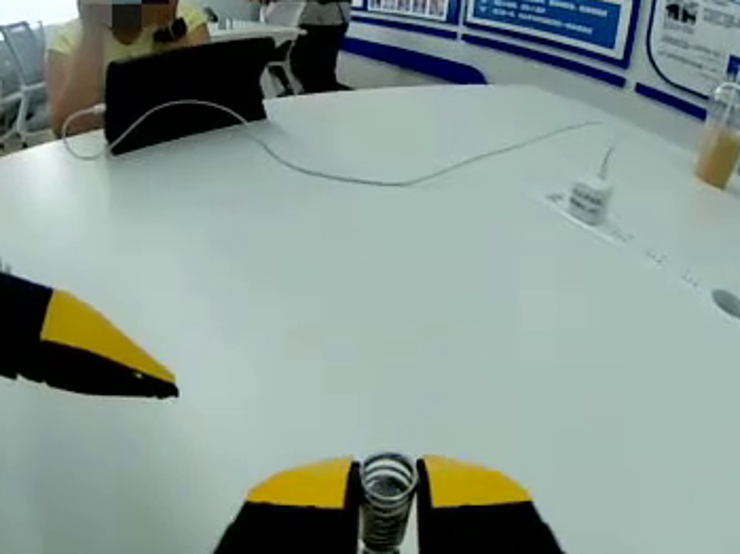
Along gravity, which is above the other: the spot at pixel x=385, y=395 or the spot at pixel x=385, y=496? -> spot at pixel x=385, y=496
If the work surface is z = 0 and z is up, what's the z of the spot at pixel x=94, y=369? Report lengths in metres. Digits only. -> 0.084
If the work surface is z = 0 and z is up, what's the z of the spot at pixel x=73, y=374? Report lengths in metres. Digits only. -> 0.084
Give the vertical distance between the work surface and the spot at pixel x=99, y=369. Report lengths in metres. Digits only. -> 0.083
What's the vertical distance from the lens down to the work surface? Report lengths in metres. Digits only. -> 0.177
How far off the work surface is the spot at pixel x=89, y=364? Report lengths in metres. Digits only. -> 0.086
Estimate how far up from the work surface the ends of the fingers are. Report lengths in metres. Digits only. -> 0.059
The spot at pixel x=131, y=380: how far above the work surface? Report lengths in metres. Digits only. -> 0.078
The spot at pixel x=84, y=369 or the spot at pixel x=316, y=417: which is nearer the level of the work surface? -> spot at pixel x=316, y=417
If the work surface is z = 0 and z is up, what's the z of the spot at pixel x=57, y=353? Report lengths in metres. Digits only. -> 0.091
